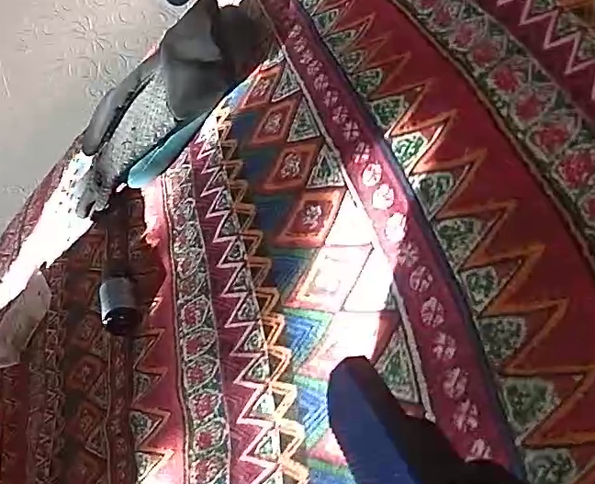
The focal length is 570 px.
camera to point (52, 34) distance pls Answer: 59.8 centimeters
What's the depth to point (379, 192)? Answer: 26.9 centimeters
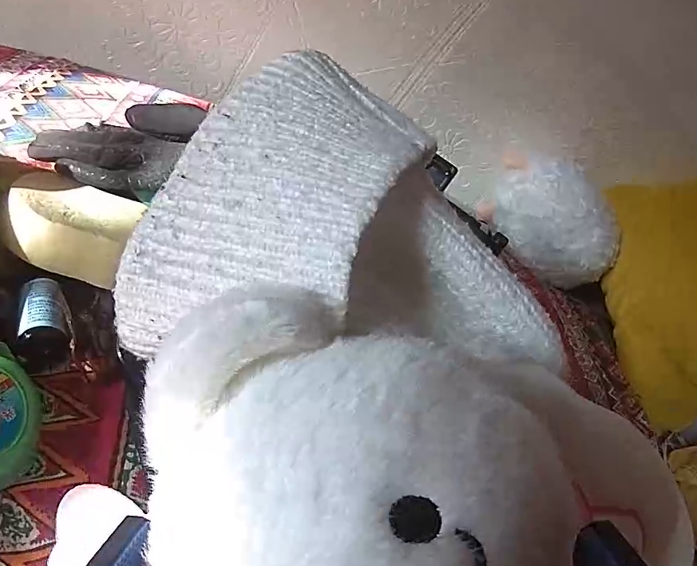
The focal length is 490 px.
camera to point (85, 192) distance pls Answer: 24.2 centimeters
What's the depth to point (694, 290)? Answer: 54.8 centimeters
